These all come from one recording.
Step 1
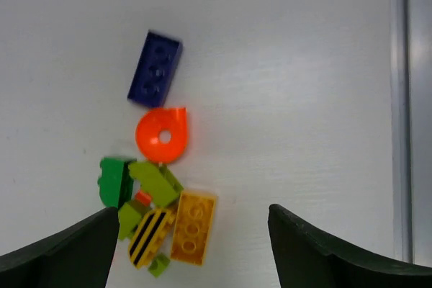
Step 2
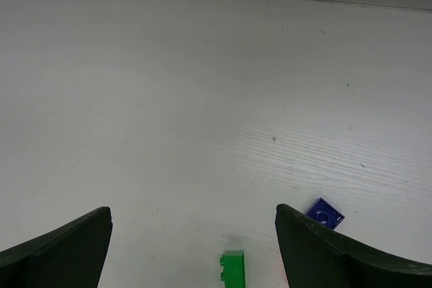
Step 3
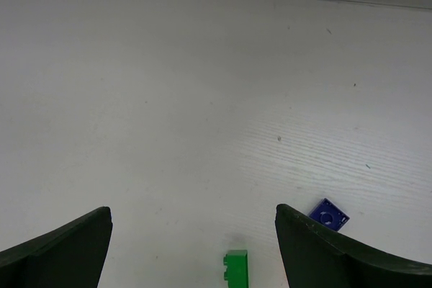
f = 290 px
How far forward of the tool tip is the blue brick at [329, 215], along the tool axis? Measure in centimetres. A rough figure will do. ~8 cm
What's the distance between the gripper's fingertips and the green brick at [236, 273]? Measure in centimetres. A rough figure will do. ~18 cm
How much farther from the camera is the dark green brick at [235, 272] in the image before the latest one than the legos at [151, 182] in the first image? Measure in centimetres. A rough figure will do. 5 cm
